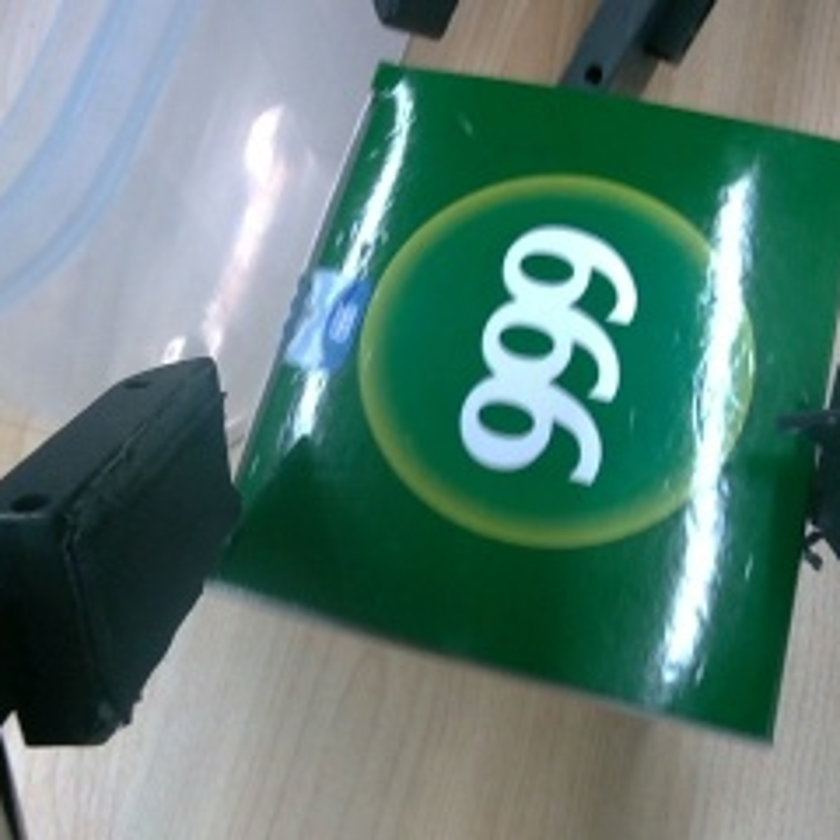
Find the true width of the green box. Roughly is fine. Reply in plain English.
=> Best guess: 65 millimetres.
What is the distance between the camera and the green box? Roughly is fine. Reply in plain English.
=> 92 millimetres from the camera.
